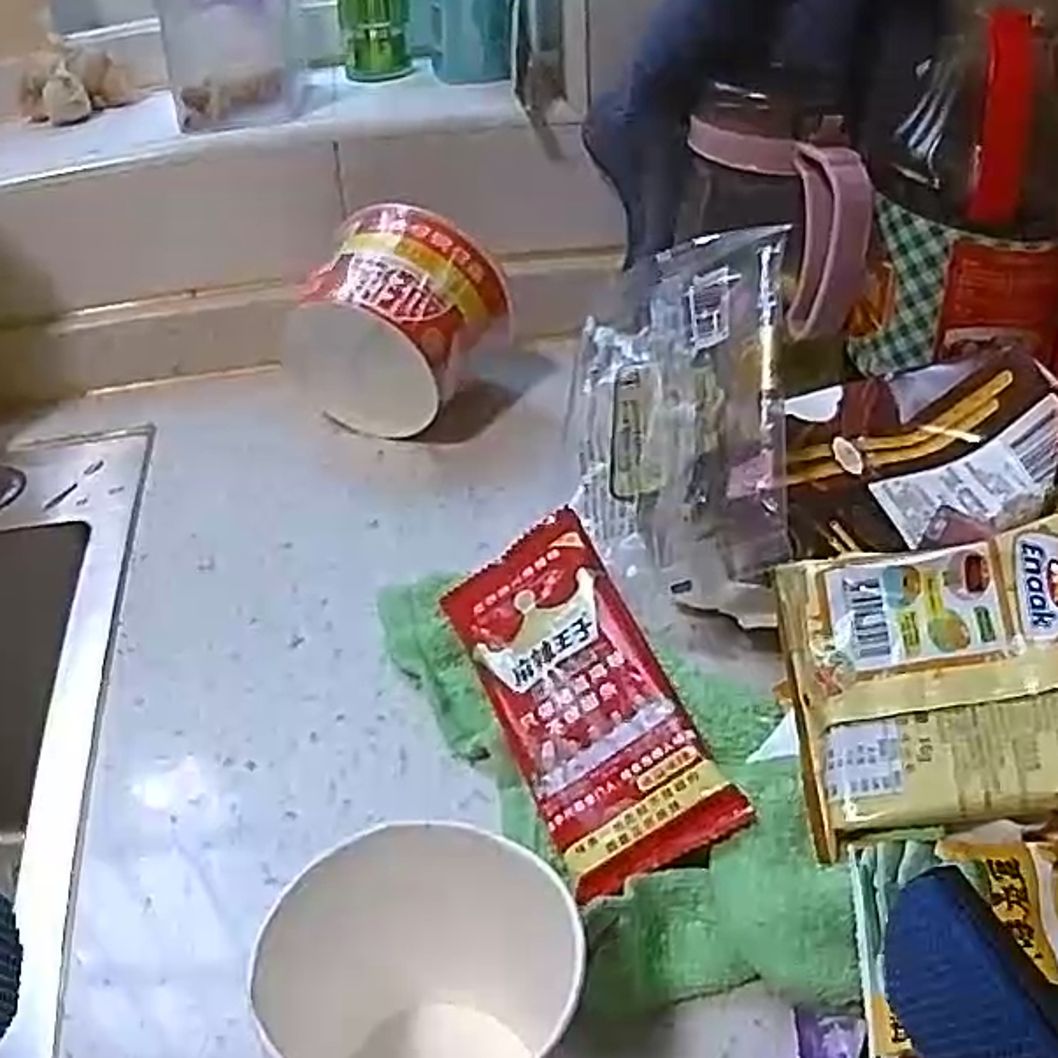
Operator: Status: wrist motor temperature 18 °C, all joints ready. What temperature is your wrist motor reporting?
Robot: My wrist motor is reporting 18 °C.
Operator: I need the width of the red sachet at column 588, row 714. Measure in millimetres.
Robot: 55
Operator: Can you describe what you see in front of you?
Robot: I see a pale speckled counter beside a sink, crowded with food packaging and a cloth. Two tubs are out, one tipped on its side near the wall and one open in the foreground. Behind the counter is a ledge with several containers, and more jars and packets are gathered on the right.
Operator: I want the one farther from the camera, the yellow packet at column 957, row 679 or the red sachet at column 588, row 714.
Robot: red sachet
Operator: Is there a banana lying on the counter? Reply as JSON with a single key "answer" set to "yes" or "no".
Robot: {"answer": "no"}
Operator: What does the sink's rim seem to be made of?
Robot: The sink's rim seems to be made of metal, probably stainless steel.
